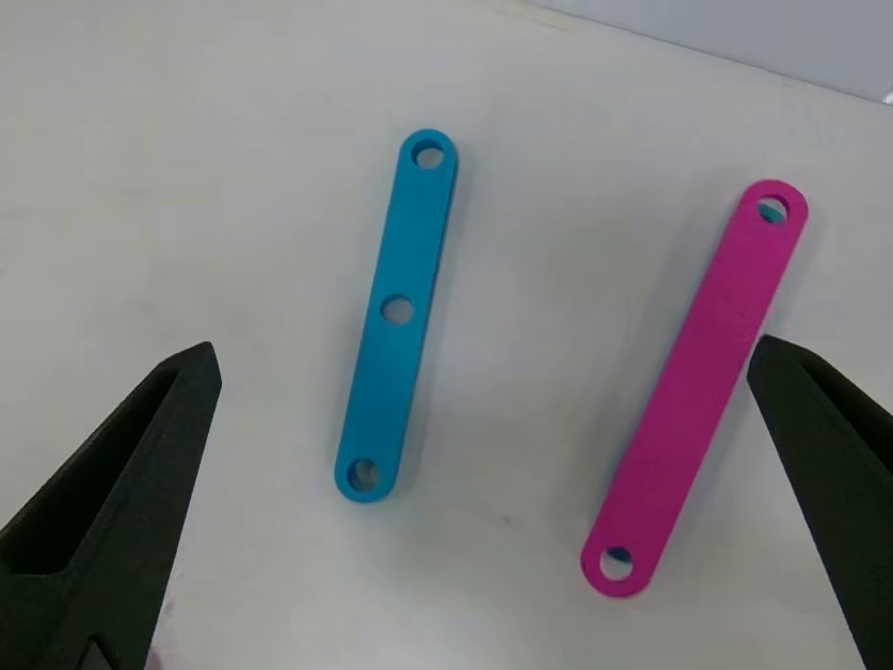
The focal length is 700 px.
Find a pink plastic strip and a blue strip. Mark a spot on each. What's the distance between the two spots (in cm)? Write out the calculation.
Pink plastic strip: pixel (651, 487), depth ≈ 19.3 cm
Blue strip: pixel (423, 185), depth ≈ 21.5 cm
Offset in the image plane ≈ 11.1 cm
Depth offset = 21.5 − 19.3 = 2.2 cm
Straight-line distance = √(offset in the image plane² + depth offset²) = √(11.1² + 2.2²) = 11.3 cm
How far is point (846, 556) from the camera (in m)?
0.096
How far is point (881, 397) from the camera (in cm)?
20.5
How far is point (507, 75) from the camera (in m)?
0.227
